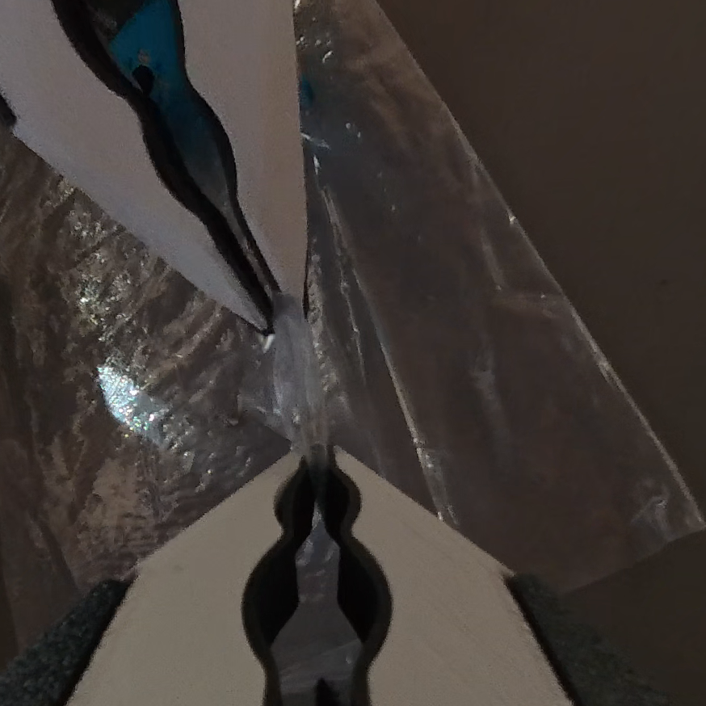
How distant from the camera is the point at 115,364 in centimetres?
20.8

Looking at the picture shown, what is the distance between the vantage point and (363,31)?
22.6cm

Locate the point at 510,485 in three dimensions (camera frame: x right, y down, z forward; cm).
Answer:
(3.5, 3.1, 14.3)

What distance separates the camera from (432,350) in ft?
0.547

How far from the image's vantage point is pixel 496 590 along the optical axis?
0.088 meters

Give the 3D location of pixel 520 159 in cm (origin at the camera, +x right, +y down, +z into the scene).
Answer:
(4.1, -4.4, 18.2)

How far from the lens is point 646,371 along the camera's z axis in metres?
0.144

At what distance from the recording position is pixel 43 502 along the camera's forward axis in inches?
7.67

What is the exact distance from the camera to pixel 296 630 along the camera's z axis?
144mm

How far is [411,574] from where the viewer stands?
0.091 m

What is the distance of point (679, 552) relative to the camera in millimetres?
124
